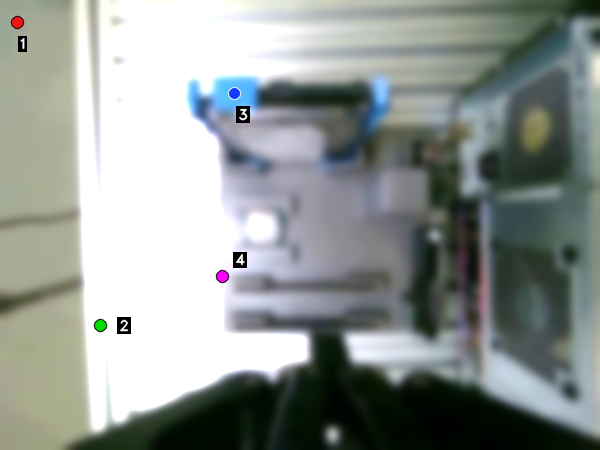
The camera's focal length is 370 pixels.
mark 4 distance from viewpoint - 36.5 cm
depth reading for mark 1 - 116.7 cm
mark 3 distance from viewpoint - 21.2 cm
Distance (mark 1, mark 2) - 129.9 cm
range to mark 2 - 37.1 cm
